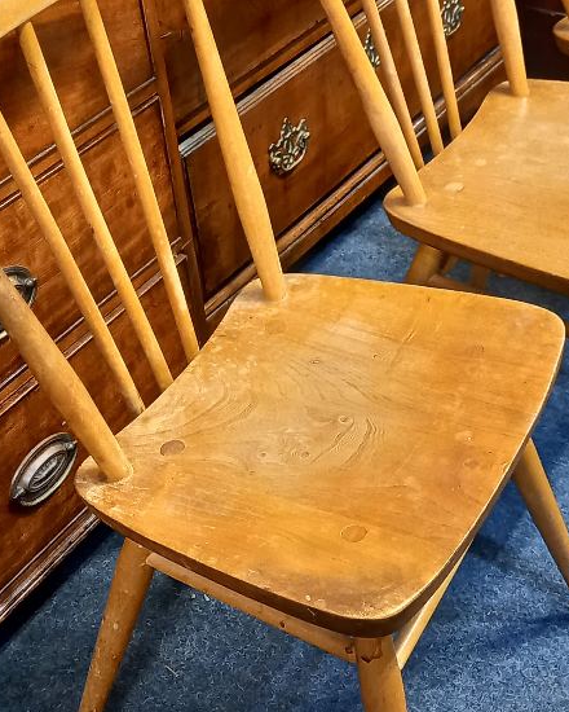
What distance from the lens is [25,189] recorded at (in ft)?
3.51

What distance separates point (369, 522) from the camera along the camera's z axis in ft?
3.56

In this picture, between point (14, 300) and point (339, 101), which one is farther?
point (339, 101)

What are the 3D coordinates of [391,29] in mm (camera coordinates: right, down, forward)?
(171, -529, 2005)

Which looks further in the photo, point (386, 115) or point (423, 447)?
point (386, 115)

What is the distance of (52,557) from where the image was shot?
1.60m

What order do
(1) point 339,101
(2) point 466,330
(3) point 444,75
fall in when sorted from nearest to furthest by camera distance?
(2) point 466,330 < (3) point 444,75 < (1) point 339,101

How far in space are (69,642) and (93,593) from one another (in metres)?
0.08

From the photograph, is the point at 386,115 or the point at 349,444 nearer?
the point at 349,444

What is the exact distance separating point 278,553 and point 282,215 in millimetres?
934

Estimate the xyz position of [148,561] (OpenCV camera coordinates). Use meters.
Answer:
(-0.14, 0.21, 1.32)

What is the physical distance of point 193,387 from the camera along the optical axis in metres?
1.28

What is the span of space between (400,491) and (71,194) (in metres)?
0.53

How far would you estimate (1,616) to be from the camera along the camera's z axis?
1.54 metres

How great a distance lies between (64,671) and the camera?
1595 mm

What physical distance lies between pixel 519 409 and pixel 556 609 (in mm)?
492

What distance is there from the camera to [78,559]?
5.67 ft

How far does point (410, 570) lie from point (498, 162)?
2.13 feet

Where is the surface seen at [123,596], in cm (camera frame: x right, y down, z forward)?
(-17, 25, 137)

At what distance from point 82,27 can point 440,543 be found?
2.18ft

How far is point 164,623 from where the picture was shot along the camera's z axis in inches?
64.1

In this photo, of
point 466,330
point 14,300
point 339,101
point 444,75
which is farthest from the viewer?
point 339,101

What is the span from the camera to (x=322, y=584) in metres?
1.03
